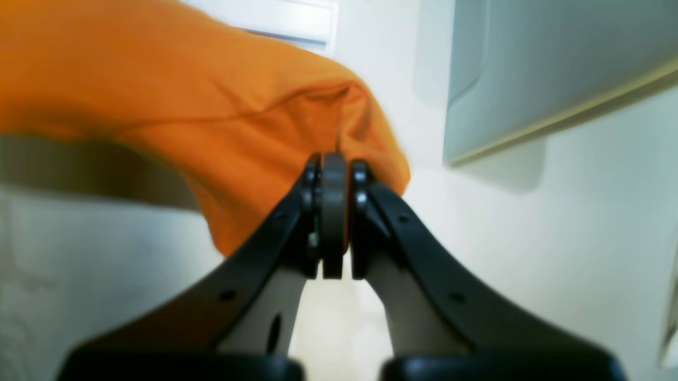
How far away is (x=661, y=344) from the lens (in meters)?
0.44

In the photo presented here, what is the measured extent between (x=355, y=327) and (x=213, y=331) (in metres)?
0.39

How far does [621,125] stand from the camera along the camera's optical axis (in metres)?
0.46

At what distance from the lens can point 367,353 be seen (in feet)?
1.32

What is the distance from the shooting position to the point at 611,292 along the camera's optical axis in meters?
0.43

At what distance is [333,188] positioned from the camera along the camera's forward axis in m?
0.09

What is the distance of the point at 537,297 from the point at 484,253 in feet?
0.35

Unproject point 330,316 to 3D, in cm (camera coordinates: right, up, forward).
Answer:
(-1.1, -17.2, 40.1)

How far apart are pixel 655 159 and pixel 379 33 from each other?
19.29 inches

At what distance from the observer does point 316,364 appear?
1.289 ft

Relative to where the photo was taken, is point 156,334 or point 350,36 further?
point 350,36

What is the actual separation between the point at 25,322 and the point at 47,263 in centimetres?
7.2

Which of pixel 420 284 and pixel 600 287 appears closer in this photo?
pixel 420 284

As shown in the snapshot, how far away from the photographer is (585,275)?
42.9 centimetres

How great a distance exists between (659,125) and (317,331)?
2.091 ft

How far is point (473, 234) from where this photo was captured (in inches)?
15.90

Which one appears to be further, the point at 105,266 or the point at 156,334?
the point at 105,266

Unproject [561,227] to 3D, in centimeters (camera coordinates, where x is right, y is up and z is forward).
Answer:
(32.8, -5.4, 42.8)

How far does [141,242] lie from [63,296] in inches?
4.25

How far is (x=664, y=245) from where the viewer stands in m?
0.45

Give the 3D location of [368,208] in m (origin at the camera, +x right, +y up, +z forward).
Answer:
(0.009, -0.006, 0.093)
